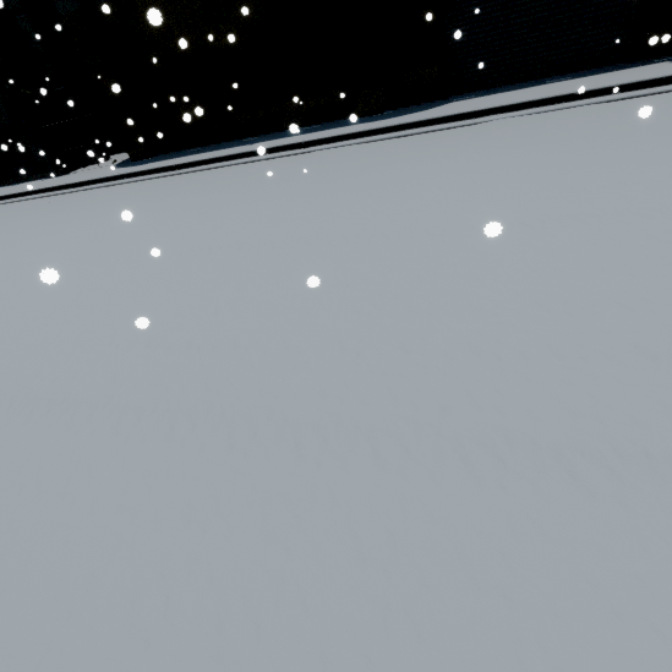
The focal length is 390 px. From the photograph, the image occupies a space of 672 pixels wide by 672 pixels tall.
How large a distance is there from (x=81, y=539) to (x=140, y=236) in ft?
23.9

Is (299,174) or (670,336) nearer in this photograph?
(670,336)

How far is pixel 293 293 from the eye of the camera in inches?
202

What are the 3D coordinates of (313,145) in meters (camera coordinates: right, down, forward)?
(-0.69, -5.89, 12.11)

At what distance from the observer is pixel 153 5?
13358 millimetres

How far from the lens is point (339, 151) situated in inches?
441

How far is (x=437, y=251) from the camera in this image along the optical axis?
5.21m

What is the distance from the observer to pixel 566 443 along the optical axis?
8.77 feet

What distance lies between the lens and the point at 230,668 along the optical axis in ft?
6.71

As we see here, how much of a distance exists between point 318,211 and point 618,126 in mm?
6113

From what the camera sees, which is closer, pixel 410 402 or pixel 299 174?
pixel 410 402

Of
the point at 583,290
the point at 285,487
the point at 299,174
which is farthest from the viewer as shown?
the point at 299,174

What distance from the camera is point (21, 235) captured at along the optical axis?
36.8 ft

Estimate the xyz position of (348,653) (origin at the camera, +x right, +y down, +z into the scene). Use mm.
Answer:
(61, 1617, 1991)

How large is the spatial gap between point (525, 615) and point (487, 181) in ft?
21.6

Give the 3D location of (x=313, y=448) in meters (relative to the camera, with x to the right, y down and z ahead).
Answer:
(-0.17, 0.88, 3.06)

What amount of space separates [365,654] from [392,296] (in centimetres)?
335

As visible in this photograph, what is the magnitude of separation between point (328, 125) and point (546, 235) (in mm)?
10827

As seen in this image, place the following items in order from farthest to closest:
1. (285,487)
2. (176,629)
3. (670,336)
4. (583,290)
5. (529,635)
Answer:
(583,290) > (670,336) > (285,487) > (176,629) > (529,635)

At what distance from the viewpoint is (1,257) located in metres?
9.74

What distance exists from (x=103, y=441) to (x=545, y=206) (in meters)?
6.22

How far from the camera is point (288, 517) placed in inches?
104

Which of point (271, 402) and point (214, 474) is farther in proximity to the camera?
point (271, 402)
